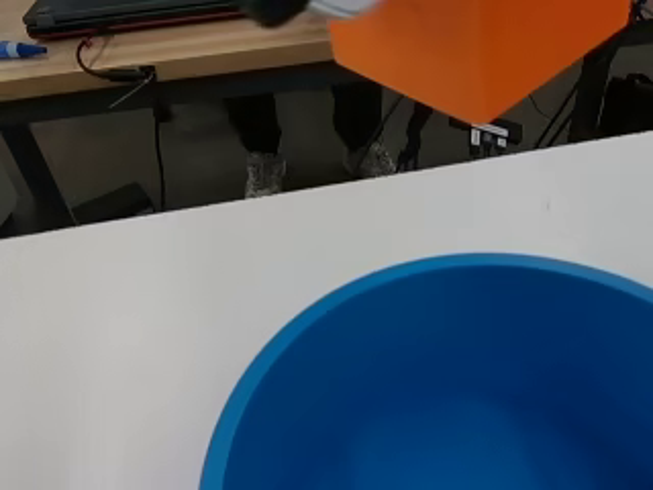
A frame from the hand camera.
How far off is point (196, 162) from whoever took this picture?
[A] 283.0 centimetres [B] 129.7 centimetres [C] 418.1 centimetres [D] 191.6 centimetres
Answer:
D
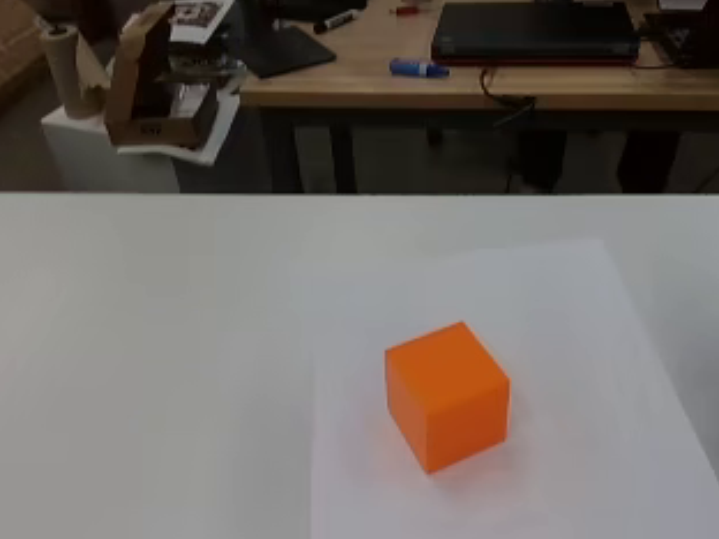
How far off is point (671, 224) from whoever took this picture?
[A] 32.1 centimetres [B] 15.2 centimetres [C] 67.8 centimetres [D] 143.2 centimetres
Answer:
C
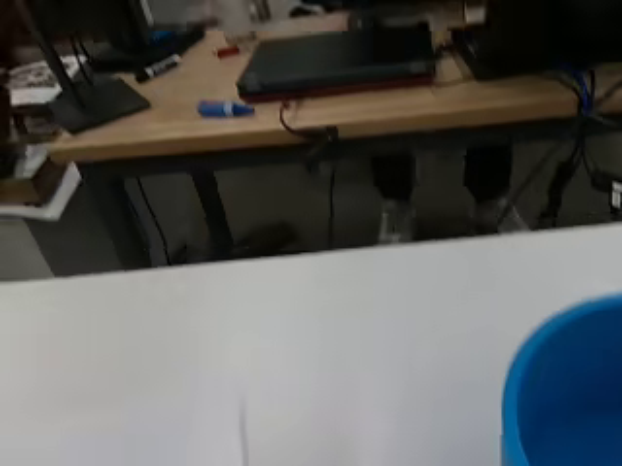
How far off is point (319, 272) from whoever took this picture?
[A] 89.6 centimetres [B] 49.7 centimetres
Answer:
B
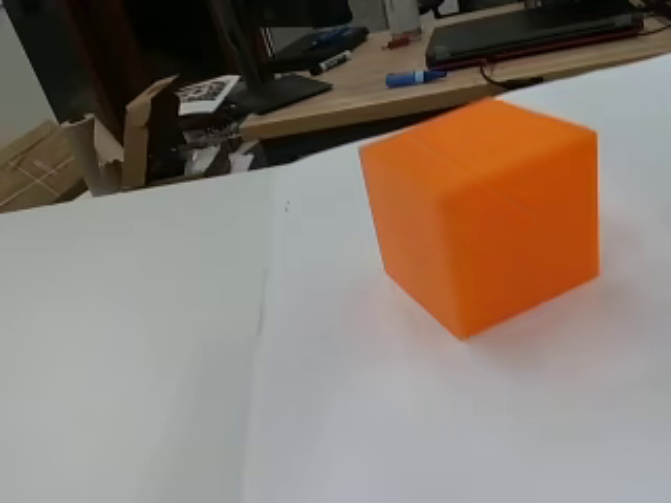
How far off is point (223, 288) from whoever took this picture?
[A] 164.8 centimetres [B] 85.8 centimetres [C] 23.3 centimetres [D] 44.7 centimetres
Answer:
D
